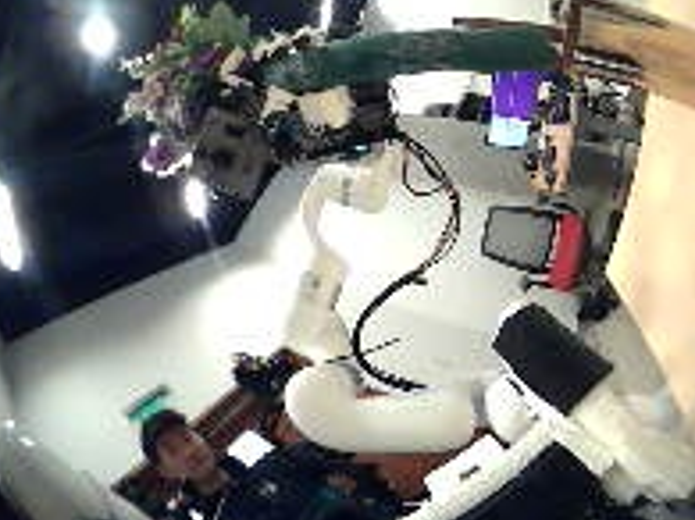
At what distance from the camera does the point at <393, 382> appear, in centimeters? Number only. 48.2
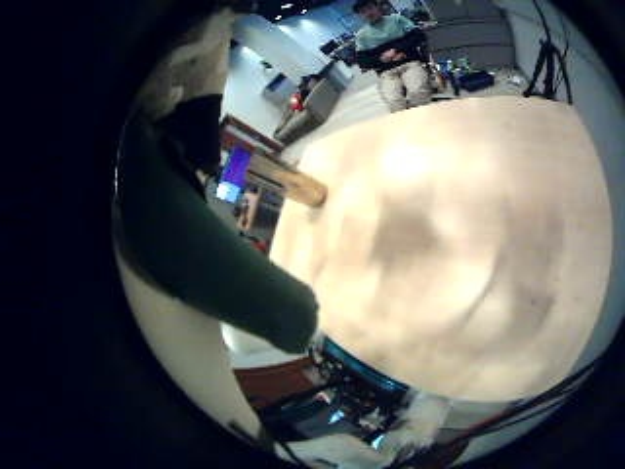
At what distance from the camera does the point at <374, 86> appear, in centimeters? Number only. 213.4
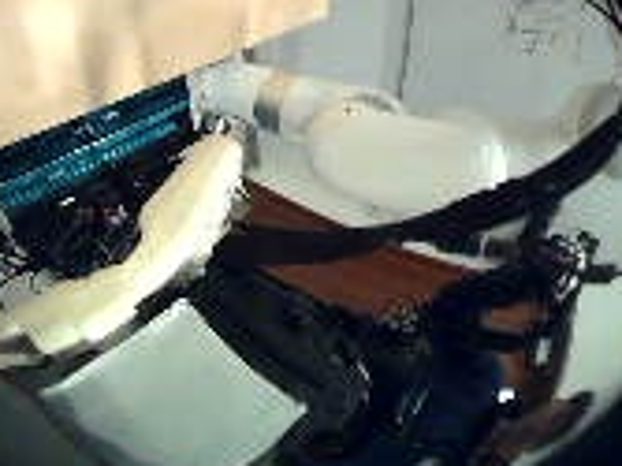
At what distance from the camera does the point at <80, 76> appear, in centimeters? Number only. 20.7
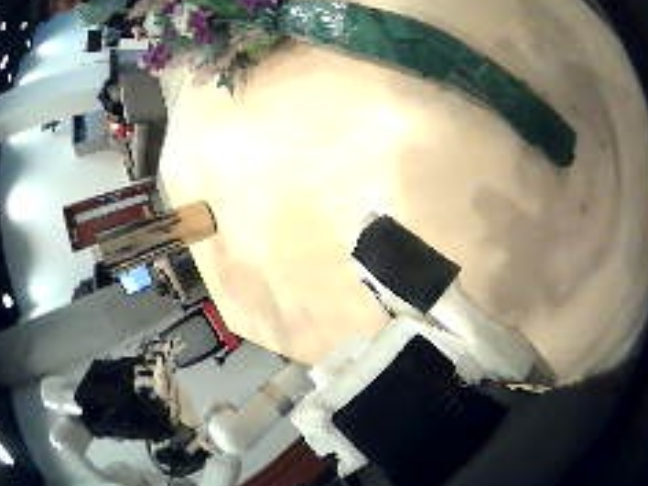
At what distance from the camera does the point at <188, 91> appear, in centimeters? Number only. 34.5
